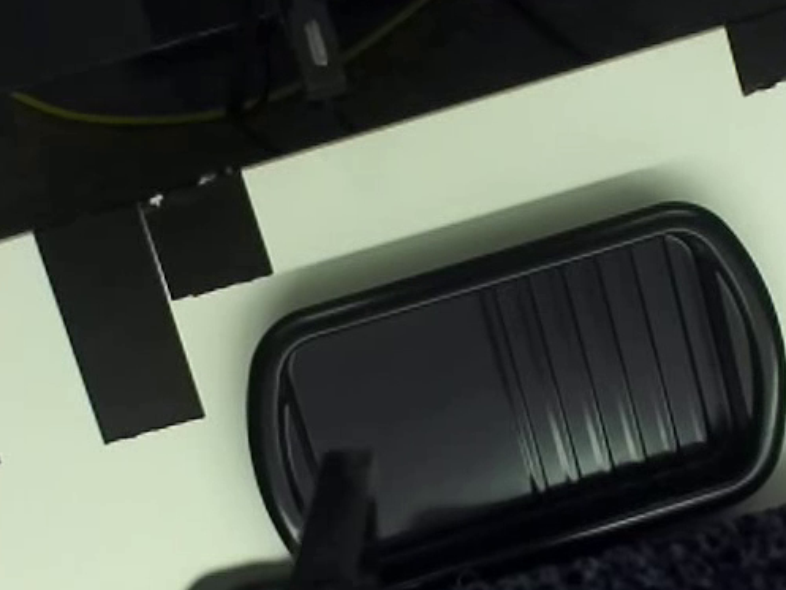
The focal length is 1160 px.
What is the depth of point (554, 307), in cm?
56.9
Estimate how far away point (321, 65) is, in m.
0.50
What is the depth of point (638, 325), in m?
0.57
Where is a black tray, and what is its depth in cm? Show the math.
Pixel: (549, 380)
Edge pixels: (258, 481), (777, 330)
Size in pixels = sqrt((777 - 258)**2 + (481 - 330)**2) = 541 px
Real size ~ 26.3 cm
Distance = focal length * real size / size in pixels = 1160 * 26.3 / 541 = 56.4 cm
